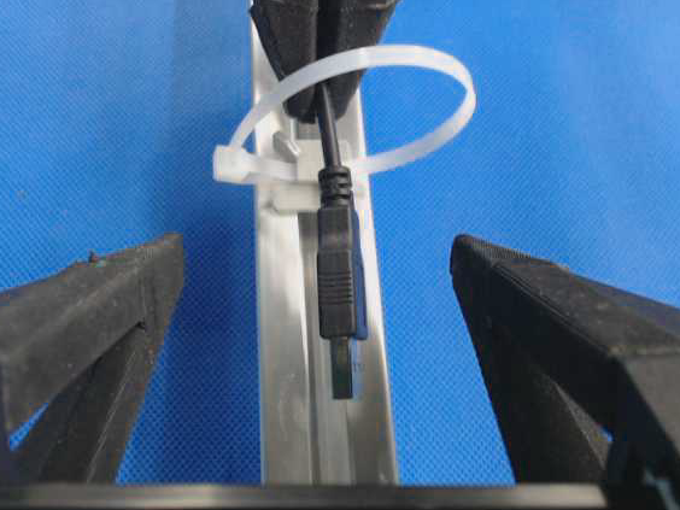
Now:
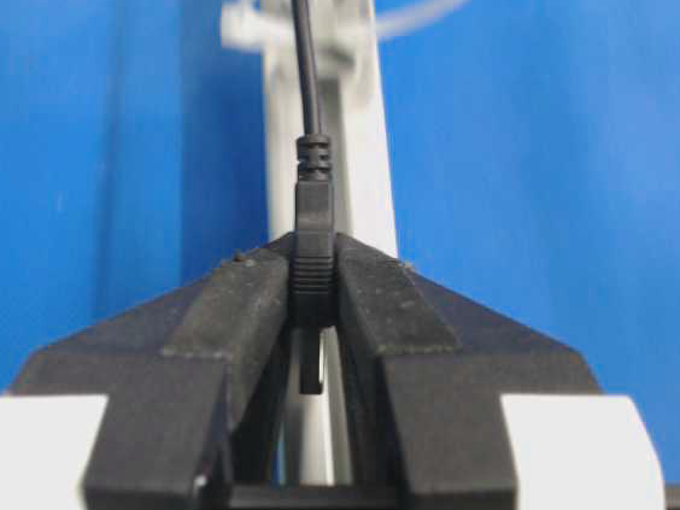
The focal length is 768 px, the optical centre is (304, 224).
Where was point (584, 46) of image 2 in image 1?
[580, 172]
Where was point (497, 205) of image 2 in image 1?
hidden
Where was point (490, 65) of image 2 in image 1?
[486, 192]
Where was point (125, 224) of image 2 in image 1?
hidden
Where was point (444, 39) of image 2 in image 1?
[439, 165]
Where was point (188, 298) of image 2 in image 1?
on the gripper
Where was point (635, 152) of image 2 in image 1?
[637, 281]
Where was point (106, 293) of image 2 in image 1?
hidden
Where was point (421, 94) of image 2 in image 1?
[416, 222]
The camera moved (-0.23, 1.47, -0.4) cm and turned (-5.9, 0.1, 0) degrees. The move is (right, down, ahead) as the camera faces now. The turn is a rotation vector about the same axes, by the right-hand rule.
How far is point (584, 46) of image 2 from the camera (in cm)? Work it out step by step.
Match in image 1: (580, 172)
Lens distortion: small
With the camera's turn undone = (580, 172) rotated by (5.9, -0.1, 0) degrees = (582, 92)
Disparity in y = 92 - 46 = 46 px
Pixels from centre = 92 - 224 = -132 px
Depth = (focal length * move down - pixels from centre * move ahead) / disparity = (768 * 1.47 - (-132) * (-0.4)) / 46 = (1128.96 - 52.8) / 46 = 1076.16 / 46 = 23.4 cm
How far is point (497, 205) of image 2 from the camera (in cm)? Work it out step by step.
Match in image 1: hidden, so can't triangulate
Estimated depth: about 21.2 cm
